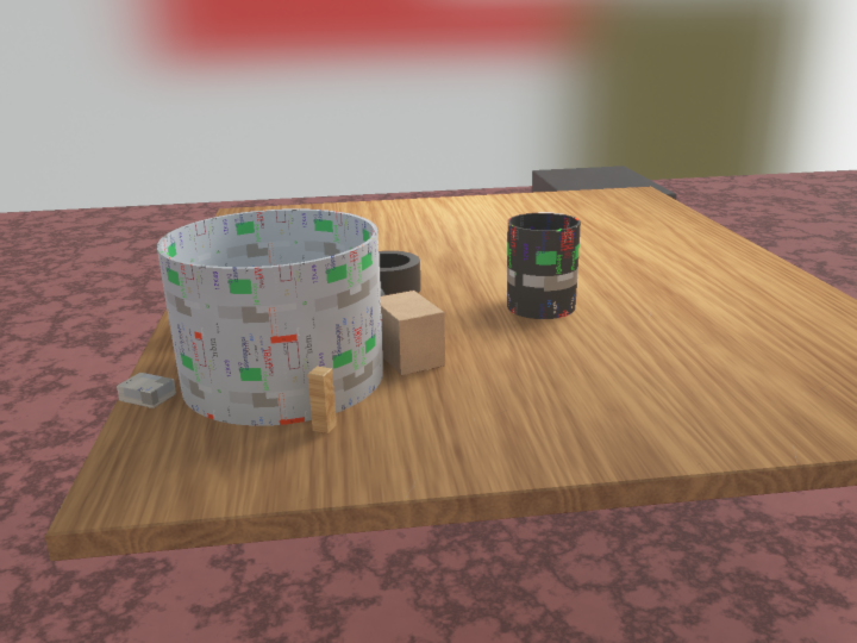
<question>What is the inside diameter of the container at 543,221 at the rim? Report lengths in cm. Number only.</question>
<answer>9.6</answer>
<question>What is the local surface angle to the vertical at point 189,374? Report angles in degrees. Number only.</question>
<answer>1</answer>
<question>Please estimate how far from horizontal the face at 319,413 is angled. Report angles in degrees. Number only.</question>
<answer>90</answer>
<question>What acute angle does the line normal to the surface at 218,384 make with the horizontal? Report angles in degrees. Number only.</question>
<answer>1</answer>
